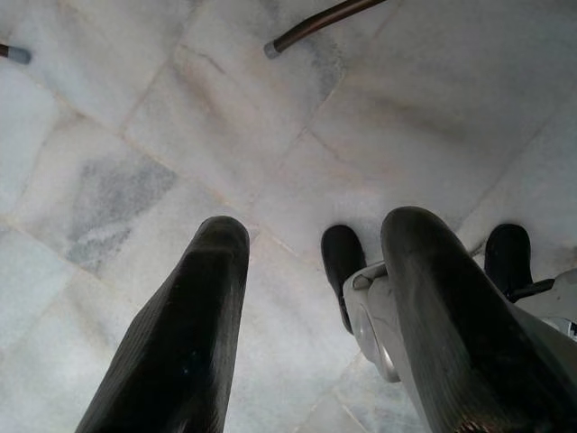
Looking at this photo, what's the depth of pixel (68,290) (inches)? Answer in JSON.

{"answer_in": 27.2}

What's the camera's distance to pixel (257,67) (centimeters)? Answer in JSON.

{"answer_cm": 66.1}

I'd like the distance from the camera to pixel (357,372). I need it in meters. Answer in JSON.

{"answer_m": 0.654}

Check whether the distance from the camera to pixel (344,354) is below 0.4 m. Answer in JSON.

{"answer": false}

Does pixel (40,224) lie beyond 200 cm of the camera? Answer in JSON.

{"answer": false}

